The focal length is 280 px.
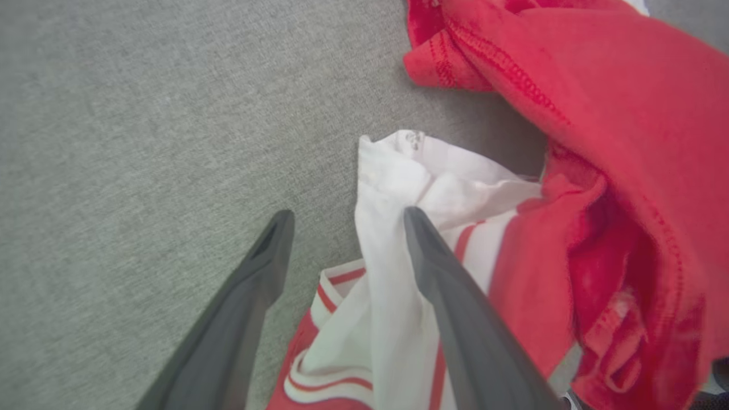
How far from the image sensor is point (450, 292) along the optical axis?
70 mm

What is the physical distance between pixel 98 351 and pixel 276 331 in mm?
70

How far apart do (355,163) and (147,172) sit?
8.9cm

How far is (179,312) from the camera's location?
111mm

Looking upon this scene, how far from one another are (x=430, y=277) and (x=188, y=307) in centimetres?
10.0

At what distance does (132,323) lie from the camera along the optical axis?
0.354 ft

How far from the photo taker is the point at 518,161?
0.144 metres

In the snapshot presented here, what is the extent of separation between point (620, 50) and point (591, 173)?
0.052m

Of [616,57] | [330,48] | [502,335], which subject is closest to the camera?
[502,335]

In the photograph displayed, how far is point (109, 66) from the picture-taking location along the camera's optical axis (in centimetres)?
11.9

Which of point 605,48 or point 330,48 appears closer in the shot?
point 605,48

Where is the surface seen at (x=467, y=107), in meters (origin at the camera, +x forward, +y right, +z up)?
(0.143, 0.054, 0.046)

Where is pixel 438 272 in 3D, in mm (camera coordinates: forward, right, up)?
(75, 20, -21)

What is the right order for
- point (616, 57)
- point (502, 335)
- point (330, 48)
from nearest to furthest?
point (502, 335)
point (616, 57)
point (330, 48)

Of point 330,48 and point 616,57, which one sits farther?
point 330,48

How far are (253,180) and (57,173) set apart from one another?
0.081 metres

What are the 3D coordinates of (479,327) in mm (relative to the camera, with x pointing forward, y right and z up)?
(61, 26, -29)

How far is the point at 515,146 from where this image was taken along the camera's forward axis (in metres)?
0.144

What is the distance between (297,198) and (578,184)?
10.6 cm

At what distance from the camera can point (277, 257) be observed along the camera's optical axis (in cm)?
8.4

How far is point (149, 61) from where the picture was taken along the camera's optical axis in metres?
0.122

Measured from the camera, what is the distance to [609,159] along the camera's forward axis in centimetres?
8.3
